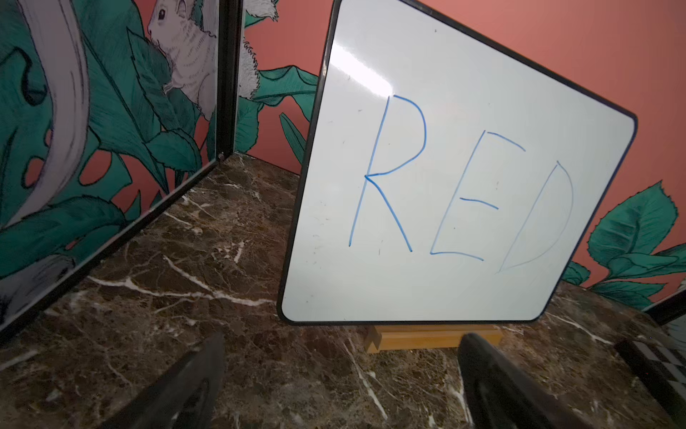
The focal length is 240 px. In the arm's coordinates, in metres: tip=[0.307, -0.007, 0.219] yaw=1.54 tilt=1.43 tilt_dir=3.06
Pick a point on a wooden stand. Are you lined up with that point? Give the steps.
Wooden stand: pixel (427, 336)
Going straight down, the gripper lands: below the image
Offset right in the image ≈ 0.165 m
Offset up in the image ≈ 0.103 m
Image right, in the arm's axes = (cos(yaw), sin(yaw)) = (cos(1.54), sin(1.54)) = (0.031, 1.000)
Image up, in the arm's axes = (-sin(yaw), cos(yaw)) = (-1.000, 0.031)
Move = offset right × image right + offset up × image up = 0.165 × (0.031, 1.000) + 0.103 × (-1.000, 0.031) = (-0.098, 0.168) m
Goal = tip + move = (0.307, -0.007) + (-0.098, 0.168) = (0.209, 0.161) m
Distance to move = √((-0.098)² + 0.168²) = 0.194 m
Lined up (within 0.02 m)? 0.194 ≥ 0.02, so no
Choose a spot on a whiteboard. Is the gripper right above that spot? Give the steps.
Whiteboard: pixel (445, 186)
Going straight down, the gripper lands: below the image
Offset right in the image ≈ 0.120 m
Offset up in the image ≈ 0.173 m
Image right, in the arm's axes = (cos(yaw), sin(yaw)) = (cos(1.54), sin(1.54)) = (0.031, 1.000)
Image up, in the arm's axes = (-sin(yaw), cos(yaw)) = (-1.000, 0.031)
Move = offset right × image right + offset up × image up = 0.120 × (0.031, 1.000) + 0.173 × (-1.000, 0.031) = (-0.169, 0.125) m
Goal = tip + move = (0.307, -0.007) + (-0.169, 0.125) = (0.138, 0.118) m
Distance to move = √((-0.169)² + 0.125²) = 0.210 m
Lined up (within 0.02 m)? 0.210 ≥ 0.02, so no
